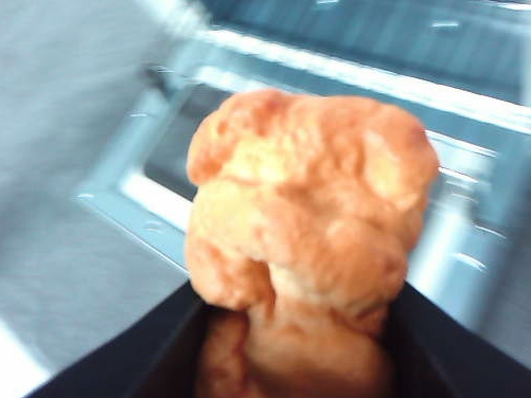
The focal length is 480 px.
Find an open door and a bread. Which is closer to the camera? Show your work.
Open door: pixel (159, 170), depth ≈ 41.4 cm
Bread: pixel (306, 214), depth ≈ 8.4 cm
Compare the depths: 8.4 < 41.4
Answer: bread
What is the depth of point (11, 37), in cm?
60.9
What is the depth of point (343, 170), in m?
0.089
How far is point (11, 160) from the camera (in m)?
0.498
